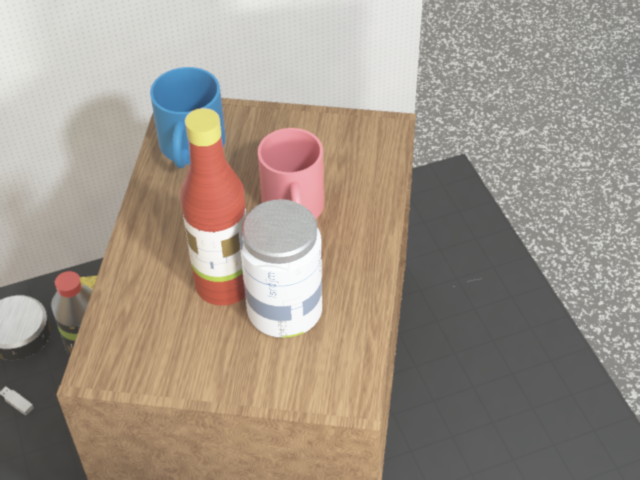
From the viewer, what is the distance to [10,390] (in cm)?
138.7

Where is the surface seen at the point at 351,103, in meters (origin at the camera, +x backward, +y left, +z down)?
(-1.781, -0.051, -0.222)

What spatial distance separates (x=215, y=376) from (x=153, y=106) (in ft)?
1.06

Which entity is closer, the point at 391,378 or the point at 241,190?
the point at 241,190

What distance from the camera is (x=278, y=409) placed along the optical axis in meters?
1.04

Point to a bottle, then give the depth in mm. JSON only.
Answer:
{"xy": [212, 213], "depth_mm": 1011}

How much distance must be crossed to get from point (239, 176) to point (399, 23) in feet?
1.86

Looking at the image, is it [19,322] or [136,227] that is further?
[19,322]

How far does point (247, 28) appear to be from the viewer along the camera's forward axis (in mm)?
1590

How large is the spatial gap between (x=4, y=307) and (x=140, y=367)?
43.8cm

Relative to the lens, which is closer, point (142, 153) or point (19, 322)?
point (142, 153)

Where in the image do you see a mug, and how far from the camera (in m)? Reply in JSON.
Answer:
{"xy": [292, 158], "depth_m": 1.197}

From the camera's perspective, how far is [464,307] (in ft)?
4.82

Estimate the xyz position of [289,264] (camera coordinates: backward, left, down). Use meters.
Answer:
(-1.004, 0.028, 0.022)

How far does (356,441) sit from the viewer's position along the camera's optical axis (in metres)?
1.04

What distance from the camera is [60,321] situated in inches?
53.44

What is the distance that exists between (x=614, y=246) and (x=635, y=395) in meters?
0.38

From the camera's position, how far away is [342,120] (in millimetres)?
1290

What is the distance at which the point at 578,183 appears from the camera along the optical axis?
2.52m
